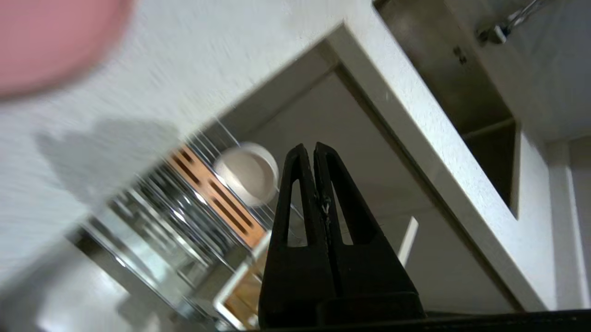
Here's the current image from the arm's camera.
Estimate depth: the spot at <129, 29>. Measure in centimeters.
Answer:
23
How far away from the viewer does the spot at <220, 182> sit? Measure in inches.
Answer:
23
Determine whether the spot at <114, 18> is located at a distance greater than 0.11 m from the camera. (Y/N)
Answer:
Y
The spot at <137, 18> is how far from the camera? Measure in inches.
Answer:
9
